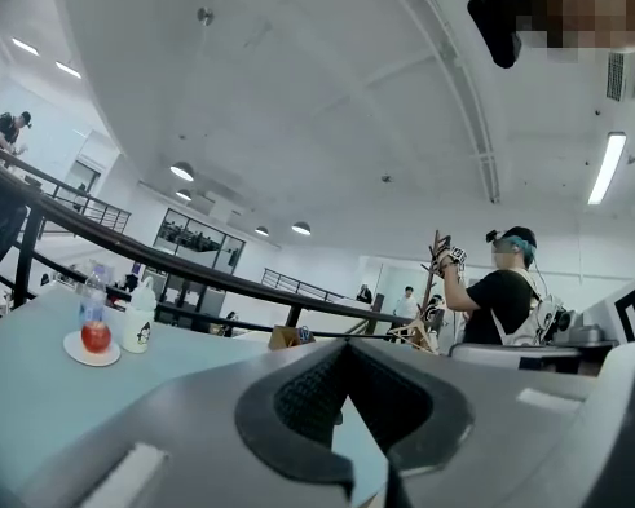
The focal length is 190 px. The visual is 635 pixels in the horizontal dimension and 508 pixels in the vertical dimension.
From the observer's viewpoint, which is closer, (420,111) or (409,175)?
(420,111)

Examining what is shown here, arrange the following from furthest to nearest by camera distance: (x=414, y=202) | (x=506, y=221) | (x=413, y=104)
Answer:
(x=414, y=202) > (x=506, y=221) > (x=413, y=104)

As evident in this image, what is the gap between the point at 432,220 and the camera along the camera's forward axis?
3.930m

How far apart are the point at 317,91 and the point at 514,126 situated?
2927 millimetres

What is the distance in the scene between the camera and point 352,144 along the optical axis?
3.216m

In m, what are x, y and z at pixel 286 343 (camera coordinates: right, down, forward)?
(-0.160, 0.437, 0.925)

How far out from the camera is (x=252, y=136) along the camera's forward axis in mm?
3581

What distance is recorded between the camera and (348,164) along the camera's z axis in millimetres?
3751

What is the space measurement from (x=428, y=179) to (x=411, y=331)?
336.9 centimetres

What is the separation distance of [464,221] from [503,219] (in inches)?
34.23

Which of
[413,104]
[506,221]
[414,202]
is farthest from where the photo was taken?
[414,202]

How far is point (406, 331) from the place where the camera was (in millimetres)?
1310

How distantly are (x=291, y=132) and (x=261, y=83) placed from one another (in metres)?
1.034

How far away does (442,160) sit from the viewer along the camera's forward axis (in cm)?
284.0

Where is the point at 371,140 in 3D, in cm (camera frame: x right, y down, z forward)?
(90.1, -200.3, 300.5)

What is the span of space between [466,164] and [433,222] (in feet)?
5.028

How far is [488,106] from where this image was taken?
1554 mm

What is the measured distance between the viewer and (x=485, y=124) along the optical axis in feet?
5.910

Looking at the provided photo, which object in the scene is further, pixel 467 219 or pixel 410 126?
pixel 467 219

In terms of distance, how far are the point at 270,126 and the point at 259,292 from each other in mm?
3403

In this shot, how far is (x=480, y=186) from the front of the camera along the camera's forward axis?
2964mm

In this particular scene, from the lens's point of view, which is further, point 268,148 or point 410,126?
point 268,148

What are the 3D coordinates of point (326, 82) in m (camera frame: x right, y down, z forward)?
(0.041, -2.423, 2.203)
